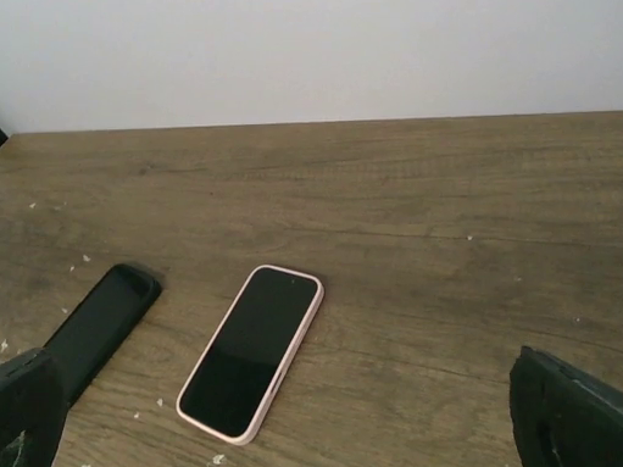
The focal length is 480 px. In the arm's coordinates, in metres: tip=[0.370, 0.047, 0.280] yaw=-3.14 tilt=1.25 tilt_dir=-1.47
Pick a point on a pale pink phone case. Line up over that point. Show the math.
Pale pink phone case: pixel (246, 438)
Going straight down, the gripper lands: below the image
Gap right in the image ≈ -0.110 m
Gap up in the image ≈ 0.086 m
Image right, in the arm's axes = (cos(yaw), sin(yaw)) = (cos(-3.14), sin(-3.14)) = (-1.000, -0.002)
Image up, in the arm's axes = (-sin(yaw), cos(yaw)) = (0.002, -1.000)
Move = gap right × image right + gap up × image up = -0.110 × (-1.000, -0.002) + 0.086 × (0.002, -1.000) = (0.110, -0.086) m
Target = tip + move = (0.370, 0.047) + (0.110, -0.086) = (0.480, -0.039) m
Distance to move = √(0.110² + (-0.086)²) = 0.140 m
Lined up before moving (within 0.02 m)? 0.140 ≥ 0.02, so no
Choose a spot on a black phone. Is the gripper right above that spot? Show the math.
Black phone: pixel (121, 298)
Going straight down, the gripper lands: below the image
Gap right in the image ≈ -0.255 m
Gap up in the image ≈ 0.235 m
Image right, in the arm's axes = (cos(yaw), sin(yaw)) = (cos(-3.14), sin(-3.14)) = (-1.000, -0.002)
Image up, in the arm's axes = (-sin(yaw), cos(yaw)) = (0.002, -1.000)
Move = gap right × image right + gap up × image up = -0.255 × (-1.000, -0.002) + 0.235 × (0.002, -1.000) = (0.255, -0.234) m
Target = tip + move = (0.370, 0.047) + (0.255, -0.234) = (0.625, -0.187) m
Distance to move = √(0.255² + (-0.234)²) = 0.346 m
Lined up (within 0.02 m)? 0.346 ≥ 0.02, so no
